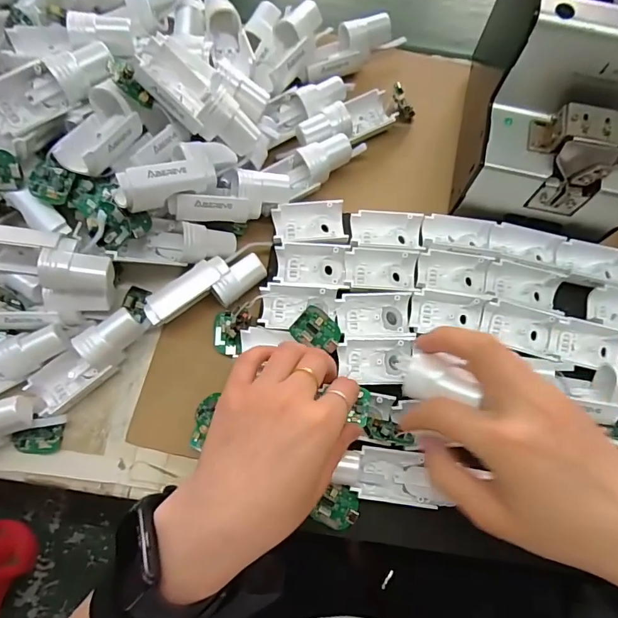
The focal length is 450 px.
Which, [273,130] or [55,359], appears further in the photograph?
[273,130]

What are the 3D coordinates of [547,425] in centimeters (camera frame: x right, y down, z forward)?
(11.0, 5.4, 20.3)

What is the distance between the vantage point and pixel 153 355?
0.348m

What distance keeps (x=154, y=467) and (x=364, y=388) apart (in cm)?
16.6

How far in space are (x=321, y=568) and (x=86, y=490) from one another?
0.259m

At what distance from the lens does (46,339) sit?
31.3 cm

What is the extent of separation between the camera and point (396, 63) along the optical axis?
445 millimetres

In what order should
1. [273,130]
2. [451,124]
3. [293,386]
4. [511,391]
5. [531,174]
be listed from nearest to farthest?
[511,391] < [293,386] < [531,174] < [273,130] < [451,124]

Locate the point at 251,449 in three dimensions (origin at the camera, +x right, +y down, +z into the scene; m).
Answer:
(-0.029, 0.071, 0.223)

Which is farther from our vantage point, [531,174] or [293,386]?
[531,174]

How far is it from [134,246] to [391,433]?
23.5cm

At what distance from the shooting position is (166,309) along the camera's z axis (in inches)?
12.87

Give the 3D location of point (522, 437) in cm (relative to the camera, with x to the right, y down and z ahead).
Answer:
(9.8, 5.9, 20.1)

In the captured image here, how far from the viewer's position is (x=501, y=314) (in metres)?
0.346

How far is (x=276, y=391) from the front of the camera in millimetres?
242

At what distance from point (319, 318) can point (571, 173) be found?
20.5 cm

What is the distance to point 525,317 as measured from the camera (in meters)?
0.339

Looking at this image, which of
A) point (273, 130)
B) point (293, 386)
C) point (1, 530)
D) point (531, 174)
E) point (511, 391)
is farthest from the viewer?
point (1, 530)

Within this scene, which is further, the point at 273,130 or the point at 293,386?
the point at 273,130

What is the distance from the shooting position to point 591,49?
0.935ft

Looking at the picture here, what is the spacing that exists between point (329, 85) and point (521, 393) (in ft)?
1.003

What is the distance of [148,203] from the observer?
1.034 feet

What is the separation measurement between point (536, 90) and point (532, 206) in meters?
0.080
